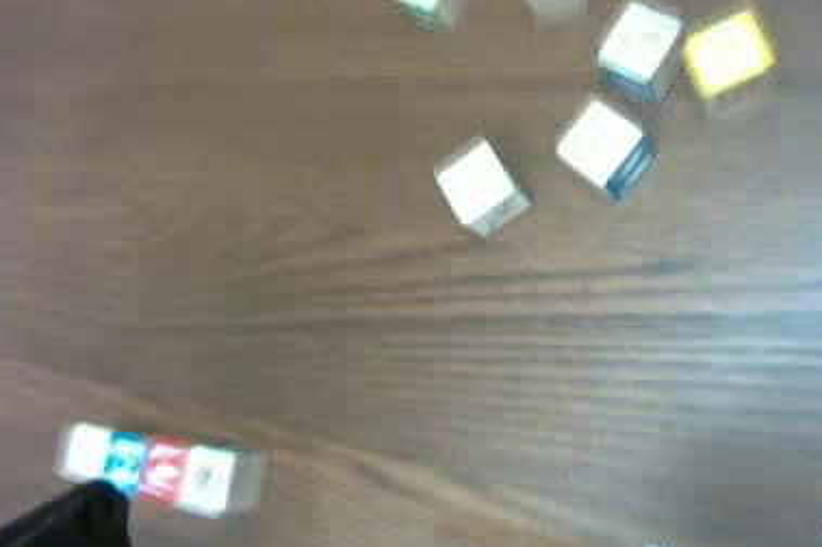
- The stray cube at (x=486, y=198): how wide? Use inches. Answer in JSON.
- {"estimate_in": 1.3}
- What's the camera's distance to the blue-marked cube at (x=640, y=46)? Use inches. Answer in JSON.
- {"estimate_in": 12.8}
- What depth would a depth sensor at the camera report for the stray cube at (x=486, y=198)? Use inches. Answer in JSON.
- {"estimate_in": 13.5}
